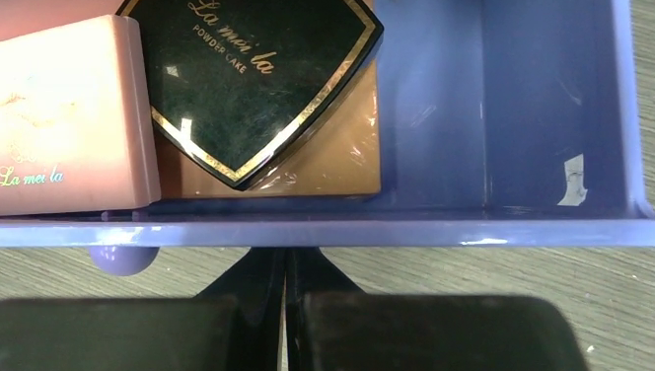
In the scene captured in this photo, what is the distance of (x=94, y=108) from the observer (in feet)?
0.327

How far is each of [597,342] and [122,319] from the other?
24.9 cm

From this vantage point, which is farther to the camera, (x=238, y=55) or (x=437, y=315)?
(x=238, y=55)

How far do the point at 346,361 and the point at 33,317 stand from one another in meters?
0.025

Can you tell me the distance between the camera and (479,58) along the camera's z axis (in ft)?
0.478

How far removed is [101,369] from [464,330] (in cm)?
2.7

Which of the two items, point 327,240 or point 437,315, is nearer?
point 437,315

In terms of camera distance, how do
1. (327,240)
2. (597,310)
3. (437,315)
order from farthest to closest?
(597,310) > (327,240) > (437,315)

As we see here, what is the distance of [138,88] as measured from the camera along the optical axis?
10.4 centimetres

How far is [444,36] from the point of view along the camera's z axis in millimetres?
145

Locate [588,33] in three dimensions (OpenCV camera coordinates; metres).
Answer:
(0.056, -0.033, 0.096)

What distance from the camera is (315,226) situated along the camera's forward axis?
80 millimetres

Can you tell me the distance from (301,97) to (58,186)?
65 mm

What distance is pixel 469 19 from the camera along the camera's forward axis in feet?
0.479

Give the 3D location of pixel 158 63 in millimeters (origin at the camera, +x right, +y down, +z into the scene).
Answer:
(-45, -32, 109)

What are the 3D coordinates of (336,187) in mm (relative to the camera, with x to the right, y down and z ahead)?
(2, 1, 117)

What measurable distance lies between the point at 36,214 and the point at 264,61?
71mm

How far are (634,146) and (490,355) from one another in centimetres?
7.4

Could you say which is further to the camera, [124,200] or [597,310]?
[597,310]

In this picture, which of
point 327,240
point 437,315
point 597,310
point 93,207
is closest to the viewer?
point 437,315

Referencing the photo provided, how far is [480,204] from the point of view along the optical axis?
0.143m

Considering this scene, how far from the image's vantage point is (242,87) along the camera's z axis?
10.9cm

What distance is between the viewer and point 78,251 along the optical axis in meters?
0.234
